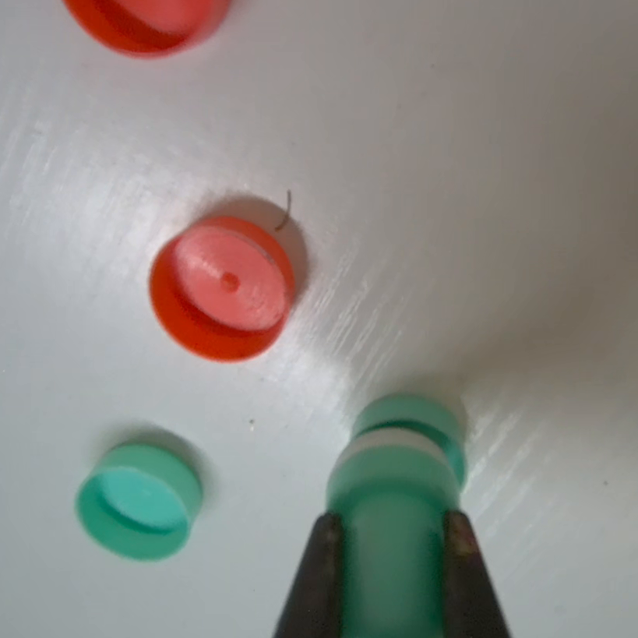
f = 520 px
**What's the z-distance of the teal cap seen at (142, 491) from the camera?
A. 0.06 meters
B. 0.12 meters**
B

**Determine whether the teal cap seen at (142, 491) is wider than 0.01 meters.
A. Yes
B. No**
A

